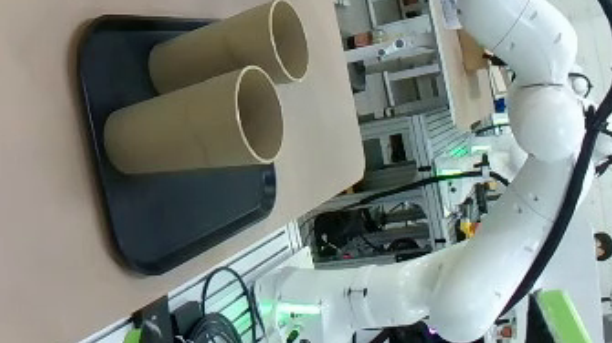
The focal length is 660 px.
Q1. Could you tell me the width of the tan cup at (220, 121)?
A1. approximately 2.8 inches

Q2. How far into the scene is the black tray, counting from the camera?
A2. approximately 26.8 inches

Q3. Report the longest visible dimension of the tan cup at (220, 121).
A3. approximately 6.7 inches

